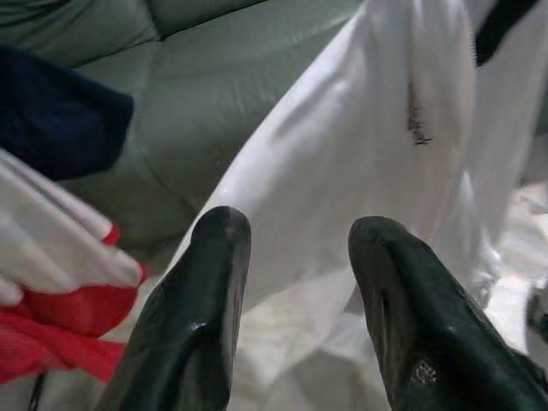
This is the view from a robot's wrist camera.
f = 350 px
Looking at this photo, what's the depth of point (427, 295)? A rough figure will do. 6 cm
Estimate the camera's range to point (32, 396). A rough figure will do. 84 cm
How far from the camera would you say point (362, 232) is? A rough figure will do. 9 cm
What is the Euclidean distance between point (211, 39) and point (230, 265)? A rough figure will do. 87 cm
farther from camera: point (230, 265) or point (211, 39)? point (211, 39)
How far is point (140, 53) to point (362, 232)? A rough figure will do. 94 cm
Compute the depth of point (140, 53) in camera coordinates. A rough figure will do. 87 cm
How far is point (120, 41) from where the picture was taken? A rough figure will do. 93 cm
